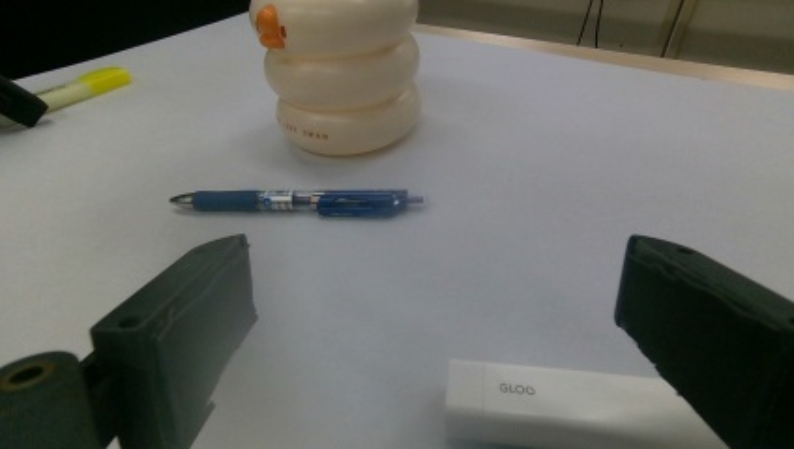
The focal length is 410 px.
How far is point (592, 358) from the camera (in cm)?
15.1
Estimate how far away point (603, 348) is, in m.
0.154
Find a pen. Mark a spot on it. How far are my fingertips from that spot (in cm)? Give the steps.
Where the fingertips would meet: pixel (428, 247), depth ≈ 11.2 cm
Pen: pixel (334, 202), depth ≈ 22.3 cm
Ahead = object depth - fingertip depth = 22.3 - 11.2 = 11.1 cm
Right of the fingertips ≈ -4.3 cm
Down from the fingertips ≈ -1.8 cm
Straight-line distance = sqrt(ahead^2 + right^2 + down^2) = sqrt(11.1^2 + (-4.3)^2 + (-1.8)^2) = 12.0 cm
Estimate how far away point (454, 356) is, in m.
0.156
